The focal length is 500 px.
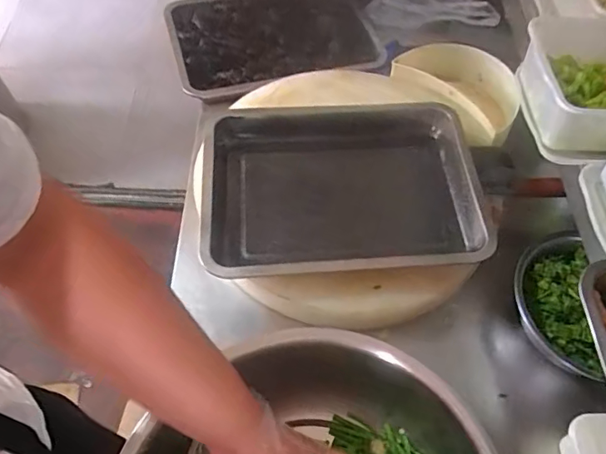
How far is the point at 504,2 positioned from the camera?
0.921 m

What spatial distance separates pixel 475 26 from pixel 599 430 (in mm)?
837

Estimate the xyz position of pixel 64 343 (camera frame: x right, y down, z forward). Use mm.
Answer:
(-196, 97, 420)

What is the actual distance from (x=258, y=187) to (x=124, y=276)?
374 mm

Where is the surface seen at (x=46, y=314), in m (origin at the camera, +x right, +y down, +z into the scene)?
(-0.204, 0.071, 0.407)

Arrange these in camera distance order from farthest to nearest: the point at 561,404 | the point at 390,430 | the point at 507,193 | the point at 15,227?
1. the point at 507,193
2. the point at 561,404
3. the point at 390,430
4. the point at 15,227

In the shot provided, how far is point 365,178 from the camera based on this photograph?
81.6 cm

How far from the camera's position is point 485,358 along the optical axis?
30.16 inches

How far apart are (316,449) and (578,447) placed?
0.350 meters

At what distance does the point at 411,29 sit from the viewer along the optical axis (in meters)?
1.151

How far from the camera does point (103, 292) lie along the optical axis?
0.408 metres

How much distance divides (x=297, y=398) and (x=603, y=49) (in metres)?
0.631

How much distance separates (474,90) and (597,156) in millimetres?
459

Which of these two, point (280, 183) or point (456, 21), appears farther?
point (456, 21)

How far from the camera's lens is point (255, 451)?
1.399 feet

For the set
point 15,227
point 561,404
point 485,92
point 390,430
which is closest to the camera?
point 15,227

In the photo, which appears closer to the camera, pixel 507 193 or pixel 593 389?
pixel 593 389

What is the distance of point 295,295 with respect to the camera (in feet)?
2.167

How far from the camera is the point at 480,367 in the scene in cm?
77.4

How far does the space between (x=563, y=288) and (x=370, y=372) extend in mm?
319

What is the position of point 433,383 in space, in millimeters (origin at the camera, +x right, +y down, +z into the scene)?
(142, 171, 527)

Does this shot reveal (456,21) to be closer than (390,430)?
No

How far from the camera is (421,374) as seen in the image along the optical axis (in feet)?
1.748
